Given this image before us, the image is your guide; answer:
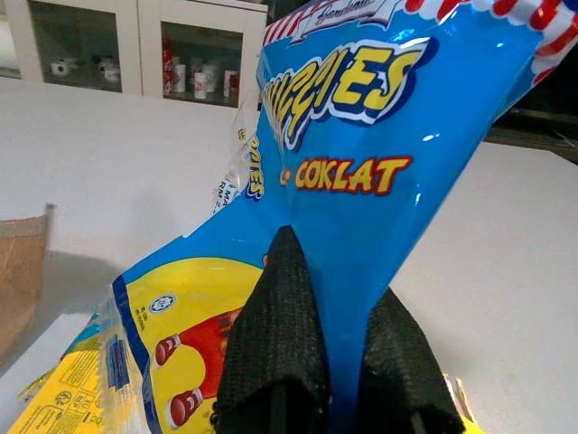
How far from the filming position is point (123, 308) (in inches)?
5.32

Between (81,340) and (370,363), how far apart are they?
0.14 meters

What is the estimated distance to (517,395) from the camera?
8.68 inches

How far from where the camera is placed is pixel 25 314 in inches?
7.89

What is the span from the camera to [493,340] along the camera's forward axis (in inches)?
10.15

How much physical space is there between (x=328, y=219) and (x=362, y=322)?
23 mm

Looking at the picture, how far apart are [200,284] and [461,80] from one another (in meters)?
0.10

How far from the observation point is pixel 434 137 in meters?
0.07

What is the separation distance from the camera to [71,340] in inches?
7.94

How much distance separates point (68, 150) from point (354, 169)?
1.429 ft

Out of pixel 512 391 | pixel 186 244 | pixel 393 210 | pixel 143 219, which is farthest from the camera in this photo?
pixel 143 219

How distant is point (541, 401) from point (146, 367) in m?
0.23

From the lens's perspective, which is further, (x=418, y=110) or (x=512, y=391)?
(x=512, y=391)

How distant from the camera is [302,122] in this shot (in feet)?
0.33

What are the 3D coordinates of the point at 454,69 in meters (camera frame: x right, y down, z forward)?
(0.031, -0.026, 0.068)

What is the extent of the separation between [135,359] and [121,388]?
11 millimetres

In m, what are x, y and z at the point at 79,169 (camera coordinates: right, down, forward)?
(-0.216, -0.044, 0.379)

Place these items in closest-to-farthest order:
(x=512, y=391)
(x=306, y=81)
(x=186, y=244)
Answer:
(x=306, y=81), (x=186, y=244), (x=512, y=391)

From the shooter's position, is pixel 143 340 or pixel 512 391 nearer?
pixel 143 340

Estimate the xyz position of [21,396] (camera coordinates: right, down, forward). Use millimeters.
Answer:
(-124, 85, 169)

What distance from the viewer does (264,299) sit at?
0.216 ft

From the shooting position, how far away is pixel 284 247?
86mm

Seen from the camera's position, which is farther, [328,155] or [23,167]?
[23,167]
